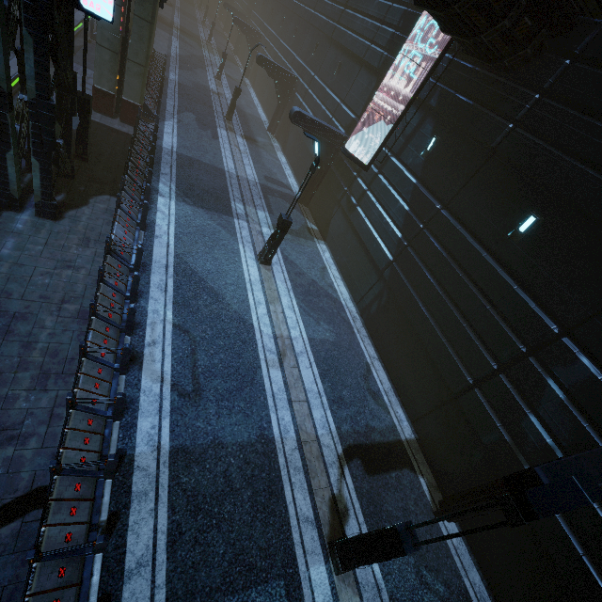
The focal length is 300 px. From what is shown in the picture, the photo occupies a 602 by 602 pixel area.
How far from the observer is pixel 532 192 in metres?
9.20

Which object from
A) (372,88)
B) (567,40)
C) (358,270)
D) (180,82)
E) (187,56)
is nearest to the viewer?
(567,40)

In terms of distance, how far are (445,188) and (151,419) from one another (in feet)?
41.6

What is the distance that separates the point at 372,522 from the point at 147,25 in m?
21.3

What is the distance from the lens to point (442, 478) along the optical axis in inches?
404

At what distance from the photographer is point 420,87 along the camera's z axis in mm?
12875

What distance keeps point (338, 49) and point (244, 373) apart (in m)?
22.9

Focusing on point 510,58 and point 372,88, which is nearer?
point 510,58

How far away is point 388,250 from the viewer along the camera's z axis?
13.8 metres

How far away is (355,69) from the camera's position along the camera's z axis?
1852 cm

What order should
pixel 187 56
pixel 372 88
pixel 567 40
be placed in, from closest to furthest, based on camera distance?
pixel 567 40 < pixel 372 88 < pixel 187 56

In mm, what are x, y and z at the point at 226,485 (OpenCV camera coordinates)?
(-1785, 4411, 7184)

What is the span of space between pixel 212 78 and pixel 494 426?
37.5 meters

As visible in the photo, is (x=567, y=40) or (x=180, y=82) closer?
(x=567, y=40)

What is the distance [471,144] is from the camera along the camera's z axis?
1116 centimetres

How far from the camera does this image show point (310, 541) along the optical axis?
7.27 m

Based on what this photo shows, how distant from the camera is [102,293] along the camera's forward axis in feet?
26.6

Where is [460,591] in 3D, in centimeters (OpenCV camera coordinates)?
(435, 792, 822)

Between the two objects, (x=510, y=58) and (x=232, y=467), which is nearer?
(x=232, y=467)

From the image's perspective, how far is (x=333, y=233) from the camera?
58.7 ft

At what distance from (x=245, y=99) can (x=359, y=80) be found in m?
18.7

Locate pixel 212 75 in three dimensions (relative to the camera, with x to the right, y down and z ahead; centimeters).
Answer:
(-933, -2366, 3161)

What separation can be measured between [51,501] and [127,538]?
162 cm
